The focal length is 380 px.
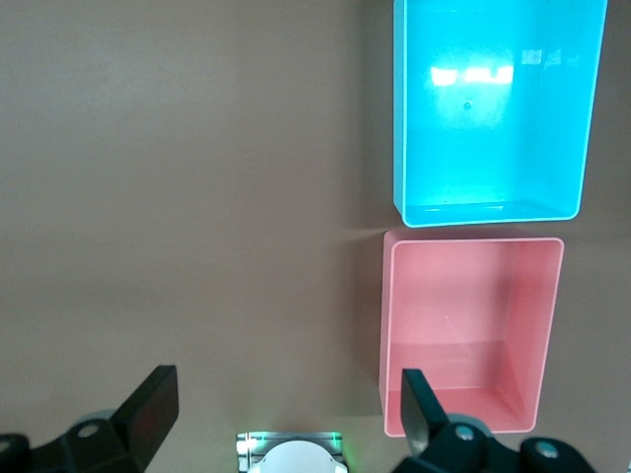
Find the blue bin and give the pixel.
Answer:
[397, 119]

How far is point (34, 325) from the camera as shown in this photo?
64.2 centimetres

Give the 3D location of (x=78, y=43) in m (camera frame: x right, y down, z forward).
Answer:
(-0.340, -0.276, 0.537)

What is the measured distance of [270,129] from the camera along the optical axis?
0.573 meters

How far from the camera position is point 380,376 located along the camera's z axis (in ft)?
2.187

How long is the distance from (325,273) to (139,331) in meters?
0.335

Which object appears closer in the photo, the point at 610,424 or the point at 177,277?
the point at 177,277

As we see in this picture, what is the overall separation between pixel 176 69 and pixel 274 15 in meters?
0.160

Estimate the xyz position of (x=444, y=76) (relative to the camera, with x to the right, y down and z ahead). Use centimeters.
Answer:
(18.7, -24.0, 56.2)

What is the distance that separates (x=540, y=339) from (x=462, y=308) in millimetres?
123

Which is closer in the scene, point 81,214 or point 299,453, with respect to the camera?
point 81,214

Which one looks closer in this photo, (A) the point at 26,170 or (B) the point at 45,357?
(A) the point at 26,170

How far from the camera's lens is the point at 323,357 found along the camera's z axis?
2.204ft

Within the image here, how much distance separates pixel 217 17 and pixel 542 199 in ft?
1.797

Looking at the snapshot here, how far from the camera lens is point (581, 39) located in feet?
1.609

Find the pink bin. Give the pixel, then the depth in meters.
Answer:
(387,336), 0.558 meters

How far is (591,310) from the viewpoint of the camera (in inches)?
26.04

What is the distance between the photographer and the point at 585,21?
483 mm

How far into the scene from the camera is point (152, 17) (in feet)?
1.741
